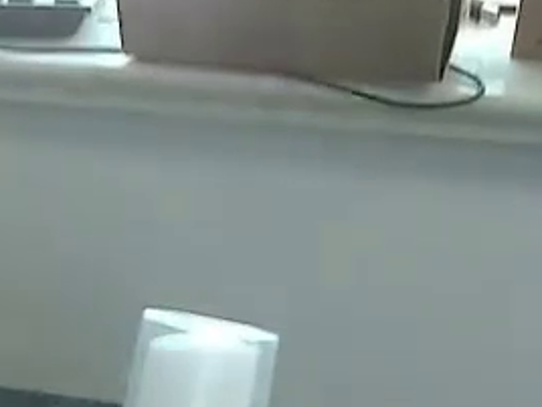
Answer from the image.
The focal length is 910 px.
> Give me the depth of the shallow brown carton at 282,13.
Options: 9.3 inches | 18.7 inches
18.7 inches
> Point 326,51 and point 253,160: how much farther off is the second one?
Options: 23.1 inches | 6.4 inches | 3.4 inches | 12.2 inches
3.4 inches
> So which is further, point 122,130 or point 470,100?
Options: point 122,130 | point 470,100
point 122,130
